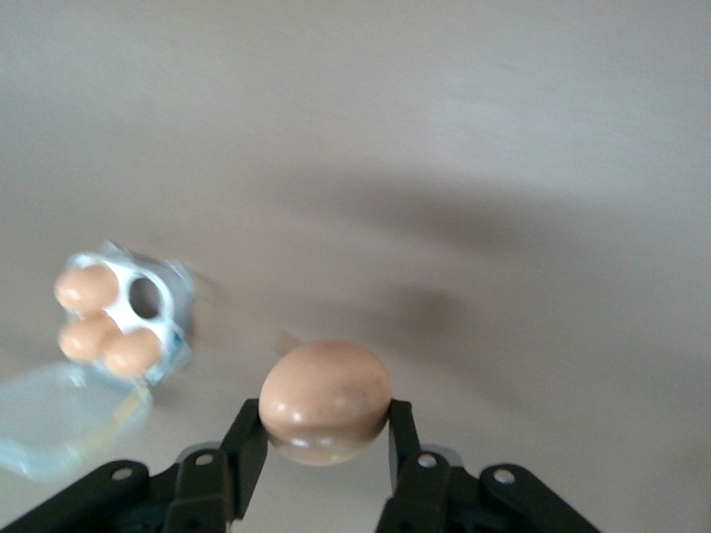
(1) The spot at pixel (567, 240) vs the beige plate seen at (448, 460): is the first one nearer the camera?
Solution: I can't tell, because I don't see any beige plate.
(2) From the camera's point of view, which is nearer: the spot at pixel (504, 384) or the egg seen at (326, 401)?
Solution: The egg seen at (326, 401)
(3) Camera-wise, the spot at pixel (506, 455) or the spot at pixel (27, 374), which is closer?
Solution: The spot at pixel (506, 455)
